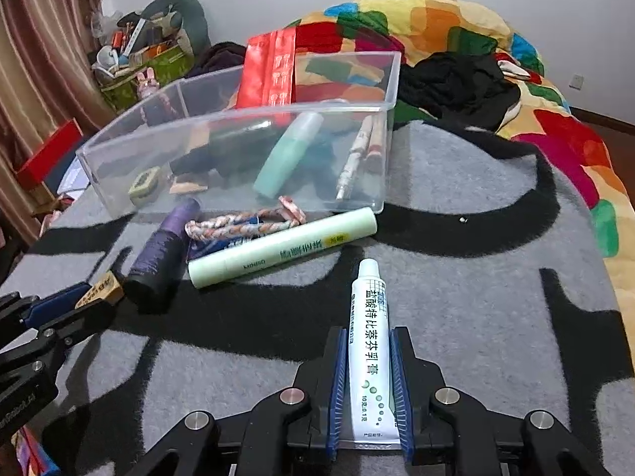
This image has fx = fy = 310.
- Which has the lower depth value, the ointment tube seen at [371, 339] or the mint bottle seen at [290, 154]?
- The ointment tube, it seems.
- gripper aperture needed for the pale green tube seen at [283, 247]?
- Around 16 millimeters, I'd say.
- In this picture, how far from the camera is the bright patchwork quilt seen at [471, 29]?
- The camera is 625 millimeters from the bright patchwork quilt seen at [471, 29].
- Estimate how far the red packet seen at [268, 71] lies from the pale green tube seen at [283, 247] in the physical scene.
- That's roughly 195 millimeters.
